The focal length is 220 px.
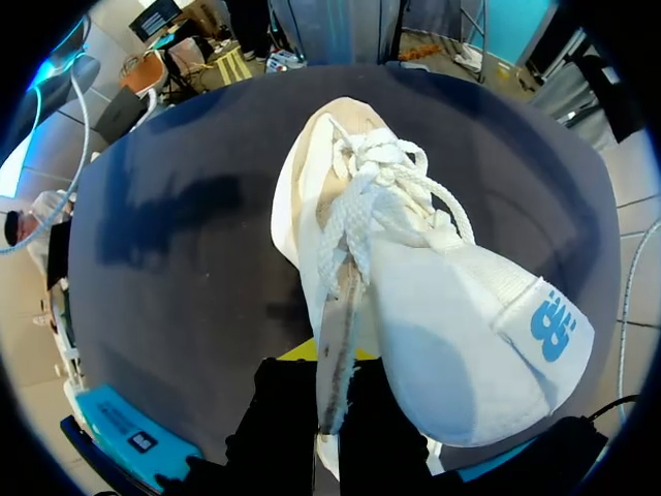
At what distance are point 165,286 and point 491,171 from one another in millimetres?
462

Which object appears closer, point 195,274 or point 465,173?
point 465,173

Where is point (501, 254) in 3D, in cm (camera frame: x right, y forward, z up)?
(20.3, 19.8, -0.2)

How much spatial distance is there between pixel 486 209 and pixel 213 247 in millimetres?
329

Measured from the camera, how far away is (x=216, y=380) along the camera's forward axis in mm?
226

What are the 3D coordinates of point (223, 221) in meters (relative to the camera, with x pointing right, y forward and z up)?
(-0.125, 0.238, 0.038)

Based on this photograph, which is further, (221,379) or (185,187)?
(185,187)

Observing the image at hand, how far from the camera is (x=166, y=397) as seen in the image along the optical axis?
0.235 metres

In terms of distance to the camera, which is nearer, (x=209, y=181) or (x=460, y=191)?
(x=460, y=191)

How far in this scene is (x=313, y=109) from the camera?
0.772 feet

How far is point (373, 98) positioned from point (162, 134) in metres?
0.368

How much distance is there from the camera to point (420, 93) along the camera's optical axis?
0.221 m

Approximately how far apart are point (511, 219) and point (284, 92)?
346mm

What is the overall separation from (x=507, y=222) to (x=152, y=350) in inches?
21.44

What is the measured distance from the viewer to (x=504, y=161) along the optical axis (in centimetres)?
20.2

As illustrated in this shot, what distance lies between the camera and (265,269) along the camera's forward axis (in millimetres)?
228

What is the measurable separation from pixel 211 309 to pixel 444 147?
0.344 meters

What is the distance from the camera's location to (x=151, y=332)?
24.4 centimetres

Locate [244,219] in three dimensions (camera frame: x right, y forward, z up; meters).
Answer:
(-0.096, 0.235, 0.038)

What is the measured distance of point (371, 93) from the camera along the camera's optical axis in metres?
0.228

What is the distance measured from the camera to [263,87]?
248 mm
